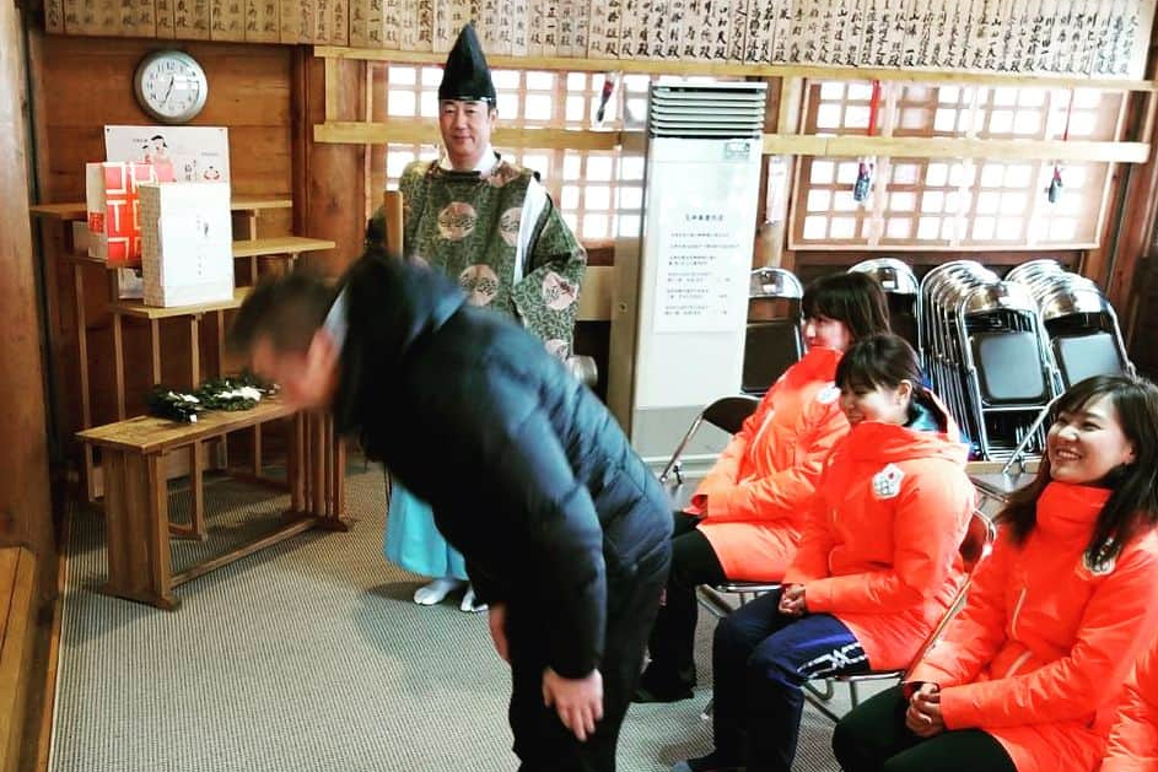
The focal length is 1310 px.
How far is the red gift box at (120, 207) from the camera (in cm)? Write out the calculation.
Edges: (117, 162), (111, 266)
True span ~ 34.8 cm
Span in pixels = sqrt((117 - 111)**2 + (266 - 162)**2) = 104 px
Distance from the camera = focal length * true span / span in pixels = 1310 * 34.8 / 104 = 438.3 cm
